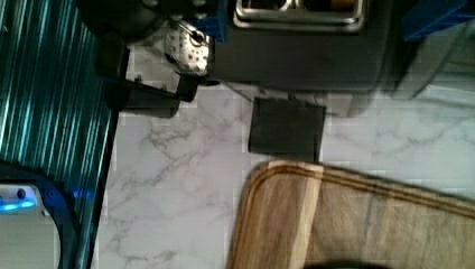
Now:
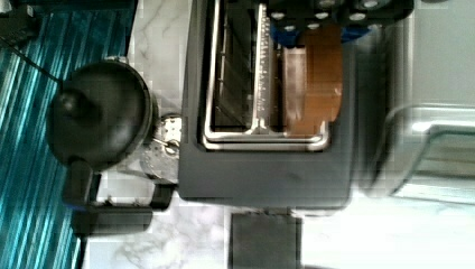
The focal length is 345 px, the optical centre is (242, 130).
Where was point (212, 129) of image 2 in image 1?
[243, 5]
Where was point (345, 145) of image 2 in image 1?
[383, 28]
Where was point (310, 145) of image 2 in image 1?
[346, 27]
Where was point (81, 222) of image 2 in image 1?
[114, 96]
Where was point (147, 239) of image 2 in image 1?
[172, 129]
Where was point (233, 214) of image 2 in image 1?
[258, 99]
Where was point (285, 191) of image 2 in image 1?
[313, 73]
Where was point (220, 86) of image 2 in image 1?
out of view
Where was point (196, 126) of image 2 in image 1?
[227, 2]
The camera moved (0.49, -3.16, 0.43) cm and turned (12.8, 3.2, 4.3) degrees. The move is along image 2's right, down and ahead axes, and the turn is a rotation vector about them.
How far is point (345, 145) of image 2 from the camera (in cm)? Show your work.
Same point in image 1: (383, 28)
Lens distortion: small
Without the rotation = (383, 28) rotated by (-12.8, -3.2, -4.3) degrees = (351, 100)
Parallax in y = 100 − 145 = -45 px
Pixels from centre = 100 − 130 = -30 px
Depth = (focal length × move down − pixels from centre × move ahead) ÷ parallax = (345 × (-3.16) − (-30) × 0.43) ÷ (-45) = (-1090.2 − (-12.9)) ÷ (-45) = -1077.3 ÷ (-45) = 23.9 cm
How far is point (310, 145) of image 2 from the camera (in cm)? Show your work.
Same point in image 1: (346, 27)
Lens distortion: small
Without the rotation = (346, 27) rotated by (-12.8, -3.2, -4.3) degrees = (317, 101)
Parallax in y = 101 − 145 = -44 px
Pixels from centre = 101 − 130 = -29 px
Depth = (focal length × move down − pixels from centre × move ahead) ÷ parallax = (345 × (-3.16) − (-29) × 0.43) ÷ (-44) = (-1090.2 − (-12.47)) ÷ (-44) = -1077.73 ÷ (-44) = 24.5 cm
